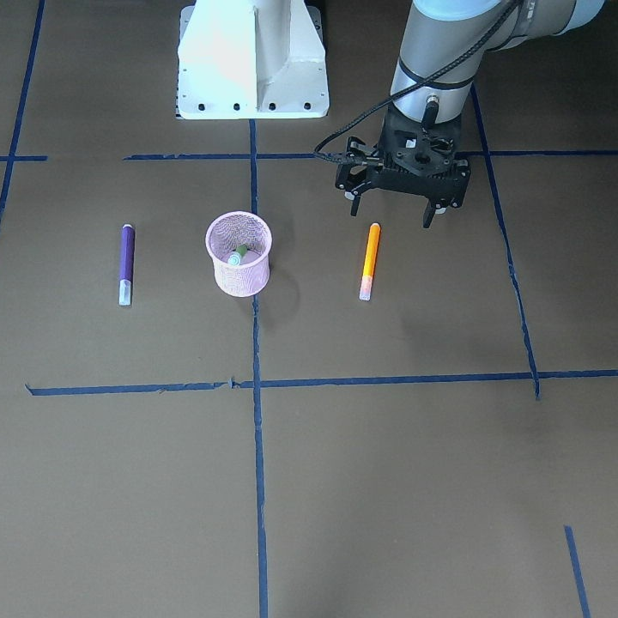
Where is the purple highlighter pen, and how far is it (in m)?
(127, 261), 0.894 m
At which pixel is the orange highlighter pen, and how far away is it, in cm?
(373, 239), 93.1 cm
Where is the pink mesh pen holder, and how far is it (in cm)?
(239, 242), 90.1 cm
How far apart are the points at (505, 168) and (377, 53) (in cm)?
33.0
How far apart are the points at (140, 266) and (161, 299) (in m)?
0.065
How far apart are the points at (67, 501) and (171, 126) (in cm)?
62.2
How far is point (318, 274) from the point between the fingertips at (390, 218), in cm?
19.2
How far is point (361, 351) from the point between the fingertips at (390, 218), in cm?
21.1
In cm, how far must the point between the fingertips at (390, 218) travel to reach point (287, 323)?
22.8
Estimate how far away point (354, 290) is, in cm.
89.8
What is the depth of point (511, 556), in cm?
75.4
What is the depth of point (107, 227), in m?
0.924
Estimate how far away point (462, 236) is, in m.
0.956
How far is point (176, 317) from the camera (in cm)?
87.5
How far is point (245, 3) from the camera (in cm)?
89.7
